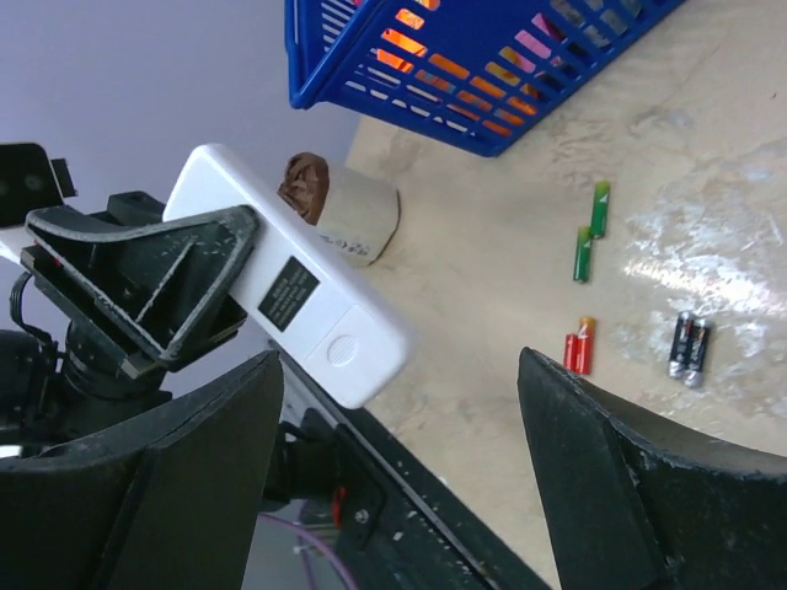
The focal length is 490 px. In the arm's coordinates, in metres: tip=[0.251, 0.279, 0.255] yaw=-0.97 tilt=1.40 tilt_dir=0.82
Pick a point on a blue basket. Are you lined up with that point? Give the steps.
Blue basket: at (462, 73)
Going straight down, the gripper lands at: (712, 435)
Error right in the picture ≈ -0.069 m
Error up in the picture ≈ 0.273 m
Picture right, in the arm's axes = (cos(yaw), sin(yaw)) = (cos(-0.97), sin(-0.97)) = (0.565, -0.825)
Picture up, in the arm's axes = (-sin(yaw), cos(yaw)) = (0.825, 0.565)
Move = error right · picture right + error up · picture up = -0.069 · (0.565, -0.825) + 0.273 · (0.825, 0.565) = (0.186, 0.211) m
New position = tip + move = (0.251, 0.279) + (0.186, 0.211) = (0.437, 0.490) m
Distance to move = √(0.186² + 0.211²) = 0.281 m
Lined up (within 0.02 m)? 0.281 ≥ 0.02, so no
